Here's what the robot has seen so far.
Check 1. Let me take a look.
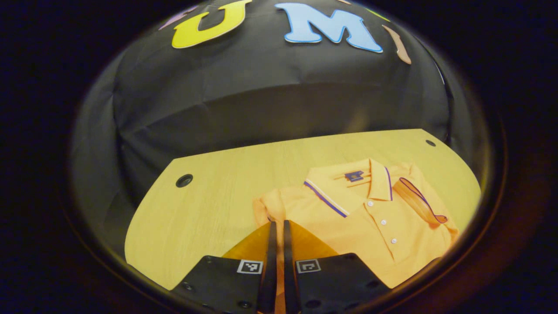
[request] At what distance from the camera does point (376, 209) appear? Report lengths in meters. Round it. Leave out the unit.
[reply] 0.16
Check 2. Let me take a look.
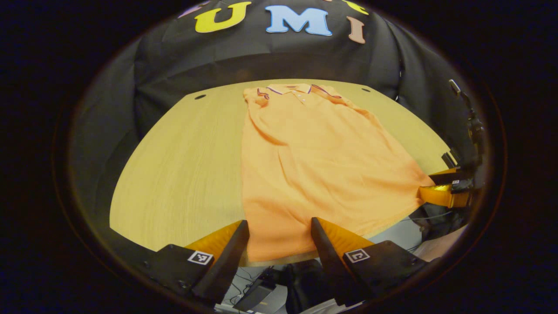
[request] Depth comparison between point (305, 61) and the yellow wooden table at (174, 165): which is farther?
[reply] point (305, 61)
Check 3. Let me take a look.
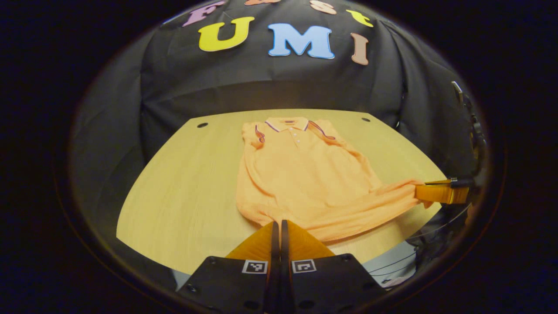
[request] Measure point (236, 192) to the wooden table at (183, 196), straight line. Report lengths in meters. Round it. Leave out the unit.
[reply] 0.14
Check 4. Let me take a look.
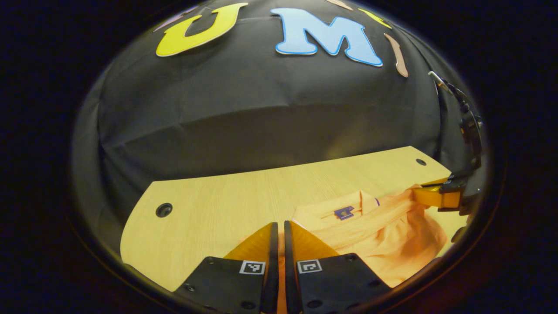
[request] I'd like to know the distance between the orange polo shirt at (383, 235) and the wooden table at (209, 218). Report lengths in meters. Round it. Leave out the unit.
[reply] 0.33
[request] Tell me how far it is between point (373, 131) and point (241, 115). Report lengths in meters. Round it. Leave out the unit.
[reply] 0.43
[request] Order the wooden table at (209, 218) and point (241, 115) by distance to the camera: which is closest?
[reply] wooden table at (209, 218)
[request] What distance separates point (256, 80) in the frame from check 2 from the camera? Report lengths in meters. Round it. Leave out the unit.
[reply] 0.64
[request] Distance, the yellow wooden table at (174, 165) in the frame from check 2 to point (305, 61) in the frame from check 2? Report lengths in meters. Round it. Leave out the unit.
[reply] 0.80
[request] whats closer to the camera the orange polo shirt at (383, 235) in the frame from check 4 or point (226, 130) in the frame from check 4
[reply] orange polo shirt at (383, 235) in the frame from check 4
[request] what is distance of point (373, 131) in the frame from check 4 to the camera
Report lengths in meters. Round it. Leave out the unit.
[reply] 0.40
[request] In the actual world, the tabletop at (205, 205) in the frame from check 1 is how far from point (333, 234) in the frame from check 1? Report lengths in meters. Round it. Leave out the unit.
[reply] 0.22
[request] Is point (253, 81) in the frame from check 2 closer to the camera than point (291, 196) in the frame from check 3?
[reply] no
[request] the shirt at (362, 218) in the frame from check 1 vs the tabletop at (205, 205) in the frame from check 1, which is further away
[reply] tabletop
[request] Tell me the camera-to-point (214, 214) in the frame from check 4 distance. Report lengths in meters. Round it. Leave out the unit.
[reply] 0.24
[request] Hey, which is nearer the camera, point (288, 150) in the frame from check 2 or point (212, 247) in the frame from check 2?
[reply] point (212, 247) in the frame from check 2
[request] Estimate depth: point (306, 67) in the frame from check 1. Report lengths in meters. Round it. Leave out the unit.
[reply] 0.31
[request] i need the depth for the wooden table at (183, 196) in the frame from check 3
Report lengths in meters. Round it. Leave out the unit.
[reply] 0.26
